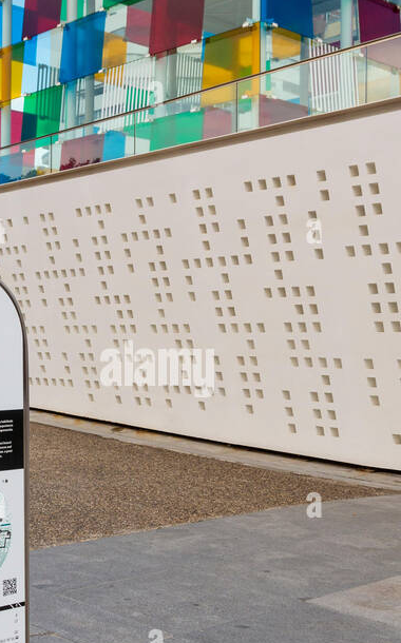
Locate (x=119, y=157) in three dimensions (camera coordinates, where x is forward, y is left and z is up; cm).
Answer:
(1519, 128, 255)

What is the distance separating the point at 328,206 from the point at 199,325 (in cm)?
286

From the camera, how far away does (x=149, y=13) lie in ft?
70.1

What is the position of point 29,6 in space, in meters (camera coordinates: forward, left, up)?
(25.03, 4.41, 8.01)

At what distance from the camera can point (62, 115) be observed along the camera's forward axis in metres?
23.7

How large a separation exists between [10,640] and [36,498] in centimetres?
719

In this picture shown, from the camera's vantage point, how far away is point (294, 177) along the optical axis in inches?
493

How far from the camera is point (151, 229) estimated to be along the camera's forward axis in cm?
1458

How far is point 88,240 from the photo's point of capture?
51.5ft

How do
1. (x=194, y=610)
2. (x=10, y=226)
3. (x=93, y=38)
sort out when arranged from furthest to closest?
(x=93, y=38) → (x=10, y=226) → (x=194, y=610)

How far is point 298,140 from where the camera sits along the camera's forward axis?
490 inches

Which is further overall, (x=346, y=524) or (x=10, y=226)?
(x=10, y=226)

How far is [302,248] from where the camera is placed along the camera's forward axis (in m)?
12.5

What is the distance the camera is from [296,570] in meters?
6.98

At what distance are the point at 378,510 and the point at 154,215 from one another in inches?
258

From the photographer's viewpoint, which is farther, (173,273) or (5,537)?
(173,273)

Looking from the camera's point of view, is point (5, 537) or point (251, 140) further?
point (251, 140)

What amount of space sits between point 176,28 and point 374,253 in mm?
10690

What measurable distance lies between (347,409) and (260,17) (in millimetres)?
9574

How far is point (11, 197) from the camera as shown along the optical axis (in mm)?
17180

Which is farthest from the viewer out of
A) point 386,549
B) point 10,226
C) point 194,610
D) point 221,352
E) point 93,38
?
point 93,38

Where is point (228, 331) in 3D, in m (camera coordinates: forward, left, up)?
(13.58, -0.39, -0.16)

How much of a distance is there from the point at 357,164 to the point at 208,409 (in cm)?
427
